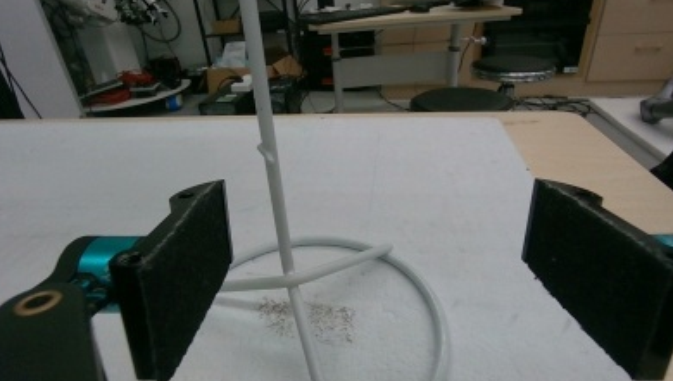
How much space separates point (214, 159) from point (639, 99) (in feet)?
8.292

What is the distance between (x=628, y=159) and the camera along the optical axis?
313 millimetres

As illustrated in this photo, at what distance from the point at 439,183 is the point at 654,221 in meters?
0.136

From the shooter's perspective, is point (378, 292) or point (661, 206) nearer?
point (378, 292)

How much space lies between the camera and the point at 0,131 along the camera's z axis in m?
0.493

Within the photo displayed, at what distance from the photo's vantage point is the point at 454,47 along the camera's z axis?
173.8 centimetres

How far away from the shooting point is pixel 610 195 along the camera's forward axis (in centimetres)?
26.6

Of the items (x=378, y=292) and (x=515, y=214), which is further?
(x=515, y=214)

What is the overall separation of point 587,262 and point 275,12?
3177 millimetres

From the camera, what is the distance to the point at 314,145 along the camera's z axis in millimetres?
365

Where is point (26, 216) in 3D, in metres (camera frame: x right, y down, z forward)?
(-0.243, 0.020, 0.291)

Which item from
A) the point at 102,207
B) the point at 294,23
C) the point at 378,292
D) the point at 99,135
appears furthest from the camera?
the point at 294,23

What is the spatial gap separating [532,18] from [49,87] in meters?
2.696

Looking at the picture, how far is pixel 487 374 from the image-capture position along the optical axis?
0.149 metres

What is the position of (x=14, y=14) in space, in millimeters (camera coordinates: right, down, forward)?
(-1509, -826, 1740)

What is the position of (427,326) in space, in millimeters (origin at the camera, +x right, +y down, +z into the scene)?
(41, 62, 171)

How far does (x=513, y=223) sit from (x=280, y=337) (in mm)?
156

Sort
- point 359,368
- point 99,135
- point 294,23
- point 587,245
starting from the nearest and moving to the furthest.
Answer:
1. point 587,245
2. point 359,368
3. point 99,135
4. point 294,23

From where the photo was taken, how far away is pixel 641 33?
2.123m

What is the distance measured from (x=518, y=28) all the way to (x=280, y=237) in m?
2.533

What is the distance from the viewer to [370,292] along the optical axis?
193 millimetres

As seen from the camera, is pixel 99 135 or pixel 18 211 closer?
pixel 18 211

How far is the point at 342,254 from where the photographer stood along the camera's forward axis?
0.224m
